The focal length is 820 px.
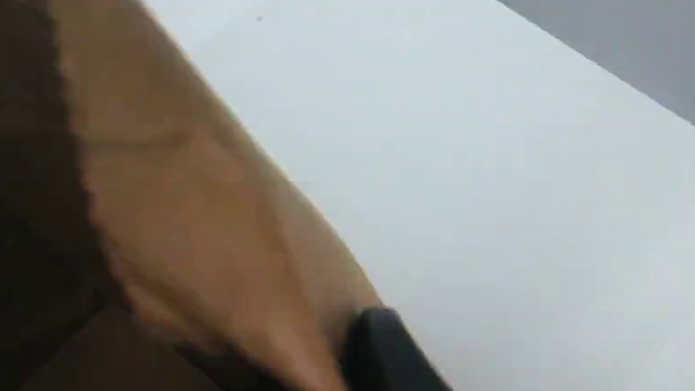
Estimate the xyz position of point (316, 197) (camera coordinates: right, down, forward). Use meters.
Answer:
(-0.014, 0.001, 0.382)

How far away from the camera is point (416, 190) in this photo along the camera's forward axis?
37.1 cm

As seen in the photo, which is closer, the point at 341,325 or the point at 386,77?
the point at 341,325

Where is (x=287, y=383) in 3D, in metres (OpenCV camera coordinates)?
(-0.007, 0.021, 0.092)

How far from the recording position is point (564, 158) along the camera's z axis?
362mm

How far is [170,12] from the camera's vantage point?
47.8 cm

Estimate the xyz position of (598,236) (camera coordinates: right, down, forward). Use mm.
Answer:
(103, 17, 339)

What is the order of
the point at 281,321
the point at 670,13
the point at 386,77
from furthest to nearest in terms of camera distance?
the point at 670,13 → the point at 386,77 → the point at 281,321

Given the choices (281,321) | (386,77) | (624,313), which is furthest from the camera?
(386,77)

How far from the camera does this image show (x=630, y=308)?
319 millimetres

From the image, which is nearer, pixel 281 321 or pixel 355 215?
pixel 281 321

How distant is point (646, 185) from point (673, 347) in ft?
0.236

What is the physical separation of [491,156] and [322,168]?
0.079 meters

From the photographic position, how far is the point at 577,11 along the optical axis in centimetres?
112.5

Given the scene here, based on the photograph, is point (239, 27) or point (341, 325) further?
point (239, 27)

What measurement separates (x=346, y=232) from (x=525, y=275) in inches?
3.18

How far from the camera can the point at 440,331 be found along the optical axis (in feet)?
1.085

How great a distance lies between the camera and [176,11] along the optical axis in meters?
0.476

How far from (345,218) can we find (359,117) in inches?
2.30

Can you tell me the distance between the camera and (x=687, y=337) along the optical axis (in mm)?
308

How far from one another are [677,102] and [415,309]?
0.924 m

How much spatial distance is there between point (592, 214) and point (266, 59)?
0.192 m

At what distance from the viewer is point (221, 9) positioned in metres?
0.469
